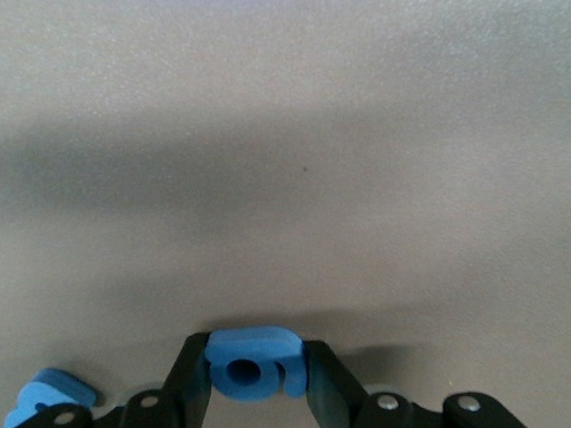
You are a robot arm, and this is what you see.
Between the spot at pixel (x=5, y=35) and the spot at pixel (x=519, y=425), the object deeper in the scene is the spot at pixel (x=5, y=35).
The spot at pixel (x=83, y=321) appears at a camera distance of 6.3 inches.
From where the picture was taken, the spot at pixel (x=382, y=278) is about 5.6 inches away.
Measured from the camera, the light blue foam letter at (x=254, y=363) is 6.2 inches away.
